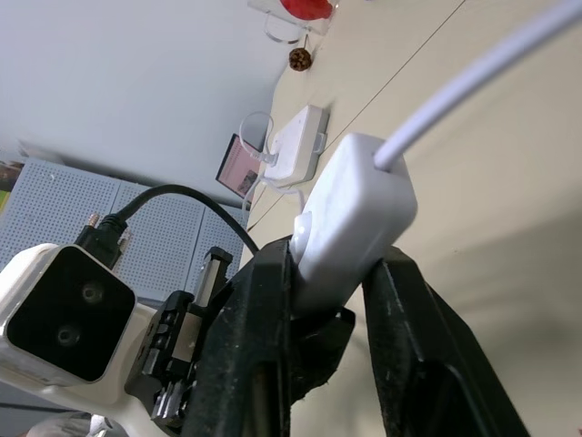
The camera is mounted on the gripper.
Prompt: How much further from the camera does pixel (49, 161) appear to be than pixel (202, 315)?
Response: 943 millimeters

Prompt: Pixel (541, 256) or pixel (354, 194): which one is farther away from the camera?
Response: pixel (541, 256)

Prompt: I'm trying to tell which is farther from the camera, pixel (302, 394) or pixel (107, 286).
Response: pixel (107, 286)

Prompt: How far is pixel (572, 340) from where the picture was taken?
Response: 114 millimeters

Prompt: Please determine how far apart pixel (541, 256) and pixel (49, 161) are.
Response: 1284 millimeters

